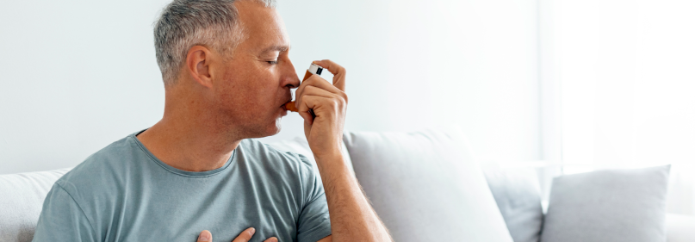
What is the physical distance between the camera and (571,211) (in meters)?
1.79

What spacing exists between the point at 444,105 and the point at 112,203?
170 cm

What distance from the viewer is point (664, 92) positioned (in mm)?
2335

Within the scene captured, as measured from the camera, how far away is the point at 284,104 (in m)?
1.08

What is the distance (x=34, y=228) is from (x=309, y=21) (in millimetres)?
1113

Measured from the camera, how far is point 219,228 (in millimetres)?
1001

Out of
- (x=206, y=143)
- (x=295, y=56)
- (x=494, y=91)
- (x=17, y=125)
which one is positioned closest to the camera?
(x=206, y=143)

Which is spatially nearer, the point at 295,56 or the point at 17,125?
the point at 17,125

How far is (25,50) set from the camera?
1253 millimetres

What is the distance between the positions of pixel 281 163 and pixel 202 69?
26 centimetres

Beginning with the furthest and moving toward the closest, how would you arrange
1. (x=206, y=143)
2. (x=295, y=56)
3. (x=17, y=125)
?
(x=295, y=56) > (x=17, y=125) > (x=206, y=143)

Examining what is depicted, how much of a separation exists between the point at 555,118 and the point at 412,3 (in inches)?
43.1

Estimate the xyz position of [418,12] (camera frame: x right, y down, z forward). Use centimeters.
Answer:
(29, -44, 227)

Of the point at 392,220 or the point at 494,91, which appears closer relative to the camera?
the point at 392,220

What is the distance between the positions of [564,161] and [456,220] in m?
1.51

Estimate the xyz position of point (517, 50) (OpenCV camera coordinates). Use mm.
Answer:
(850, -354, 2760)

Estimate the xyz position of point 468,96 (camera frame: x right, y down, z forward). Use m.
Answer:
(0.55, -0.11, 2.50)

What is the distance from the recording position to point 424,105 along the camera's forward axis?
2293 mm

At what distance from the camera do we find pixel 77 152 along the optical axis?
134cm

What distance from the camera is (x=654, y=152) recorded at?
239 cm

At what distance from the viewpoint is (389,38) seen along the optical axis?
2.14 meters

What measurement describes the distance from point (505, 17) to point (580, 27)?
0.38m

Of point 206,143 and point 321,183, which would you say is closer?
point 206,143
